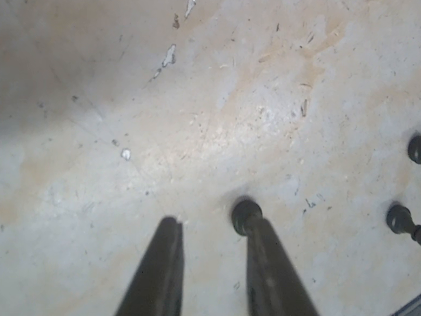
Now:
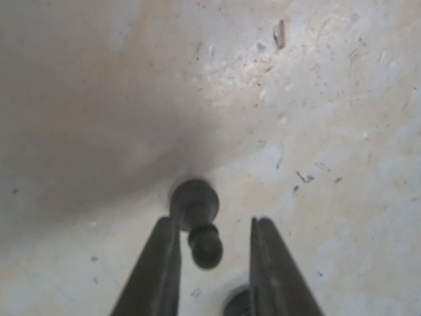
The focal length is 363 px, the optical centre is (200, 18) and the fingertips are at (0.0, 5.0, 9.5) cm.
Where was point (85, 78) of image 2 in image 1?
[200, 123]
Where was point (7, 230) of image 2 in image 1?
[136, 221]
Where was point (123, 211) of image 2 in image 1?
[204, 215]
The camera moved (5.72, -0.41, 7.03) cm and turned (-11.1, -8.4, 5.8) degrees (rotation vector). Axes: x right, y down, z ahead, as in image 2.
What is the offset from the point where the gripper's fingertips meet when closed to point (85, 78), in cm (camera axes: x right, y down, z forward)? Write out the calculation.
Same point in image 1: (200, 123)
Lens distortion: small
With the camera's turn undone = (200, 123) rotated by (11.1, 8.4, -5.8) degrees = (260, 48)
Shift in x = 260 − 85 = 175 px
Pixels from centre = 260 − 200 = 60 px
Depth = (focal length × move right − pixels from centre × move ahead) / shift = (363 × 5.72 − 60 × 7.03) / 175 = (2076.36 − 421.8) / 175 = 1654.56 / 175 = 9.5 cm
Right of the camera = (x − centre x) × depth / focal length = (85 − 200) × 9.5 / 363 = -3.0 cm
Down from the camera = (y − centre y) × depth / focal length = (78 − 18) × 9.5 / 363 = 1.6 cm
From the fingertips = (right, down, depth) − fingertips = (-3.0, 1.6, 9.5) − (0.0, 5.0, 9.5) = (-3.0, -3.4, 0.0) cm
Between the fingers? no
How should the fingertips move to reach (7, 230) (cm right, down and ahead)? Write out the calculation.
Same point in image 1: (136, 221)
Lens distortion: small
With the camera's turn undone = (136, 221) rotated by (11.1, 8.4, -5.8) degrees = (208, 137)
Shift in x = 208 − 7 = 201 px
Pixels from centre = 208 − 200 = 8 px
Depth = (focal length × move right − pixels from centre × move ahead) / shift = (363 × 5.72 − 8 × 7.03) / 201 = (2076.36 − 56.24) / 201 = 2020.12 / 201 = 10.1 cm
Right of the camera ≈ -5.4 cm
Down from the camera ≈ 5.6 cm
From the fingertips = (right, down, depth) − fingertips = (-5.4, 5.6, 10.1) − (0.0, 5.0, 9.5) = (-5.4, 0.6, 0.6) cm
Between the fingers? no
